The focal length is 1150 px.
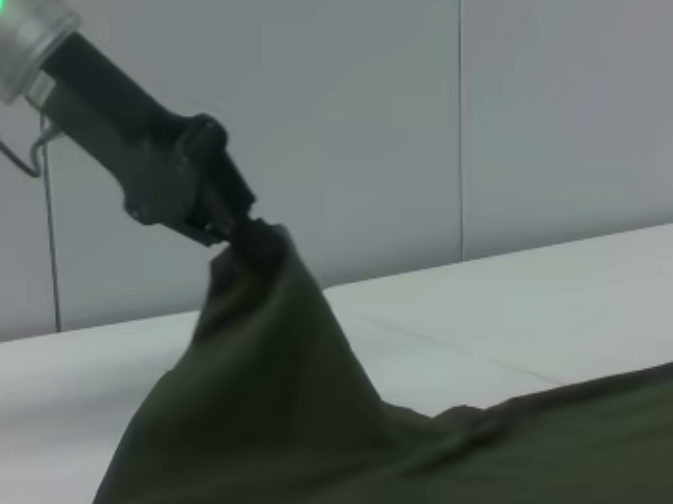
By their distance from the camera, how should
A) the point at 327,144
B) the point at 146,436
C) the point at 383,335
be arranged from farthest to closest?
the point at 327,144
the point at 383,335
the point at 146,436

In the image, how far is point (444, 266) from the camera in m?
1.06

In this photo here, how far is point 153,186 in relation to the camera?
610 mm

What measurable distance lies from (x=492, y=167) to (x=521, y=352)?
1.102ft

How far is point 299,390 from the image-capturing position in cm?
59.2

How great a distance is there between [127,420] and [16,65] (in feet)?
0.72

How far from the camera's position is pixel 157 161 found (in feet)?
1.98

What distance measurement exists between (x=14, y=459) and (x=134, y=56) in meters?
0.36

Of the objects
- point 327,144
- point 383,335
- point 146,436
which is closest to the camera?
point 146,436

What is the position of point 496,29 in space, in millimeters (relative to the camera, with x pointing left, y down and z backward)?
(-145, -203, -1058)

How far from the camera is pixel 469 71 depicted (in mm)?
1052

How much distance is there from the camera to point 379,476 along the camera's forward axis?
54.8cm

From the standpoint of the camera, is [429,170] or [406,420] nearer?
[406,420]

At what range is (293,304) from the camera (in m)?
0.60

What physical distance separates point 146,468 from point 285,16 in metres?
0.48

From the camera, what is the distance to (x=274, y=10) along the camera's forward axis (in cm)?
93.0

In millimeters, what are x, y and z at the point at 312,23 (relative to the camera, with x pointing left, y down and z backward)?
(20, -189, -952)

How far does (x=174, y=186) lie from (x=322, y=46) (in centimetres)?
38.7

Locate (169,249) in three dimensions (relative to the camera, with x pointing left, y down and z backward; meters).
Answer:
(0.134, -0.002, -0.918)

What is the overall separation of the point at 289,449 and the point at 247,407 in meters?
0.03

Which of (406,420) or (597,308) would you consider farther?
(597,308)

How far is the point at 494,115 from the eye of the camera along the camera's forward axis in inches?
42.42

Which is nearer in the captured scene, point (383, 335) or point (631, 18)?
point (383, 335)
